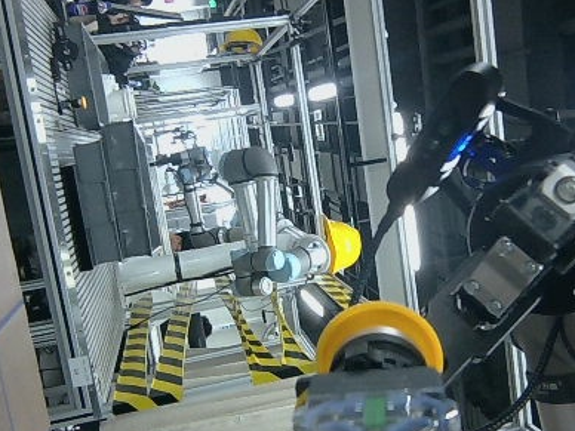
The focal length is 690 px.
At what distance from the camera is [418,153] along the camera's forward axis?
1.169 feet

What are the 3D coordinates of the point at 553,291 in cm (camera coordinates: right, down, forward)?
(12.3, 3.5, 31.1)

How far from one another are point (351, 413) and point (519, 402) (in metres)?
0.39

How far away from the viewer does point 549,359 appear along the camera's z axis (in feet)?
1.58

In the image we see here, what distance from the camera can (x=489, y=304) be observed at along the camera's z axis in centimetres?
27.2

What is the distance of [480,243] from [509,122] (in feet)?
0.33

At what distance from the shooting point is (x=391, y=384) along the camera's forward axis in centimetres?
15.7

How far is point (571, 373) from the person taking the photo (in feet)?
1.63

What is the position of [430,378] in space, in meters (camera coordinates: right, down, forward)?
(0.033, 0.038, 0.158)

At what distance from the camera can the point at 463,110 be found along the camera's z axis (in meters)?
0.34

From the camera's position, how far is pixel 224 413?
73.13 inches

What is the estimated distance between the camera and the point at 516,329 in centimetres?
50.3

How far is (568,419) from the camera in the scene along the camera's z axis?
0.51 meters

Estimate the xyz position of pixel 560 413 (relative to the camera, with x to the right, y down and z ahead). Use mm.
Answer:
(211, 154, 516)
